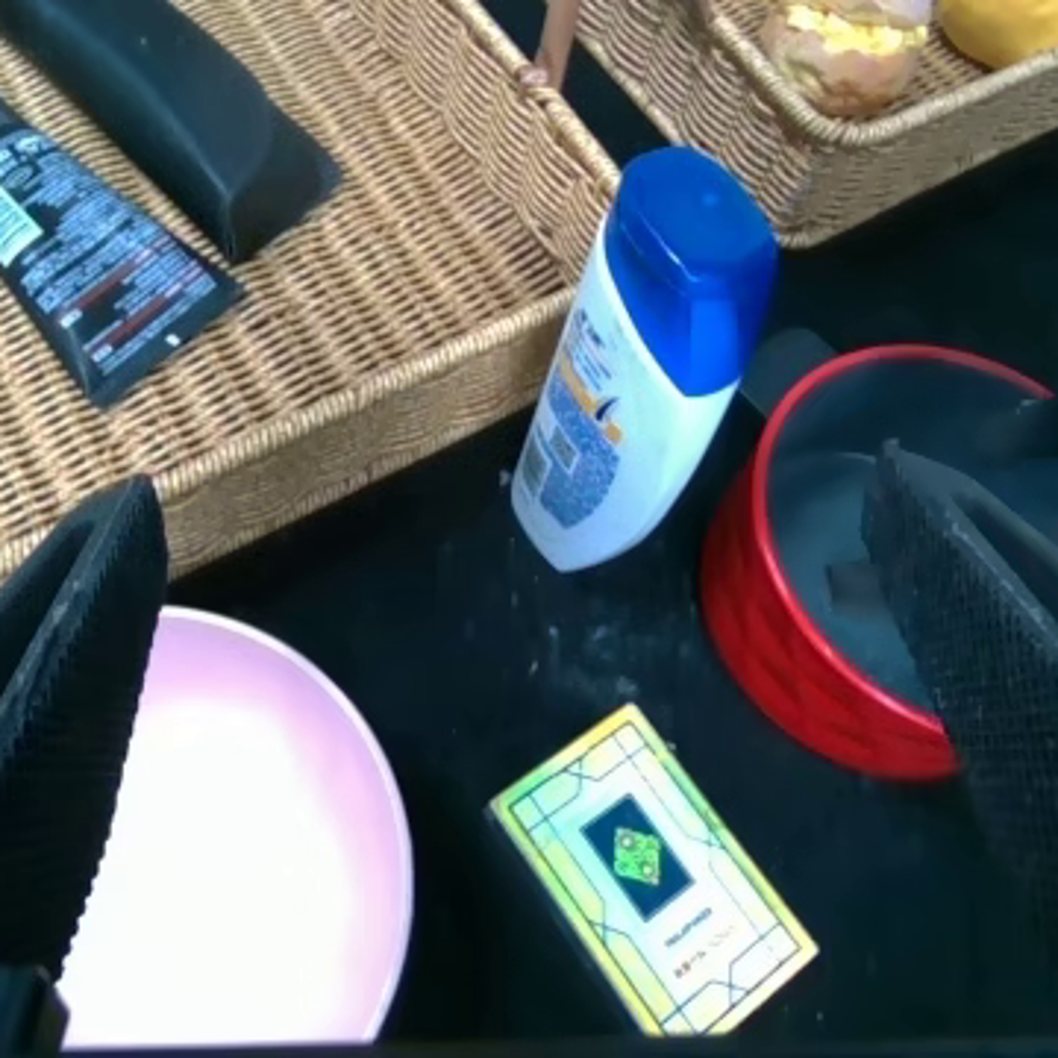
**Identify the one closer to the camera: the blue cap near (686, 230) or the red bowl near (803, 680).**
The blue cap is closer to the camera.

